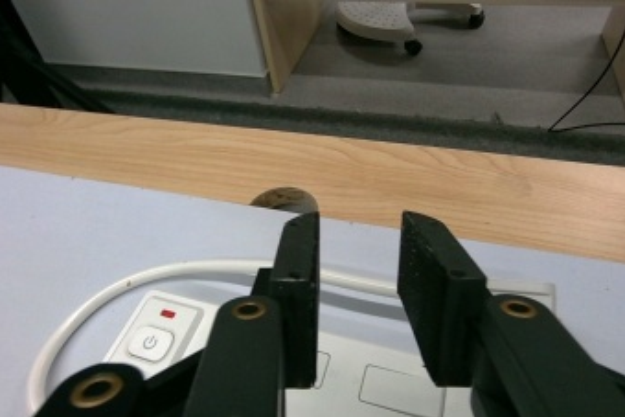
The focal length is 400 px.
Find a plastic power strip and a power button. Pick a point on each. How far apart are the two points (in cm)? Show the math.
Plastic power strip: at (374, 399), depth ≈ 14.5 cm
Power button: at (153, 340), depth ≈ 16.6 cm
Offset in the image plane ≈ 9.1 cm
Depth offset = 16.6 − 14.5 = 2.1 cm
Straight-line distance = √(offset in the image plane² + depth offset²) = √(9.1² + 2.1²) = 9.3 cm
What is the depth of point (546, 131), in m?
1.239
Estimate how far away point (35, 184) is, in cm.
28.1
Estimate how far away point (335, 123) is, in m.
1.352
